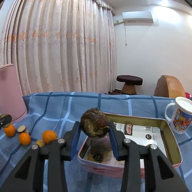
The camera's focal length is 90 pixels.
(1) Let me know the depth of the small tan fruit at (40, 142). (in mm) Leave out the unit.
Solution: 163
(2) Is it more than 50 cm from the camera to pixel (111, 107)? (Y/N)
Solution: N
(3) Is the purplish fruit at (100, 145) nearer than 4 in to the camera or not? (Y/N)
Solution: N
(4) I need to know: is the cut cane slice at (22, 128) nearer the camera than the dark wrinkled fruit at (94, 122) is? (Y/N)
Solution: N
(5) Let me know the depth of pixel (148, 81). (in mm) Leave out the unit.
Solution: 2116
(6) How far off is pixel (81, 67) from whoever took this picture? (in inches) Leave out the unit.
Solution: 56.2
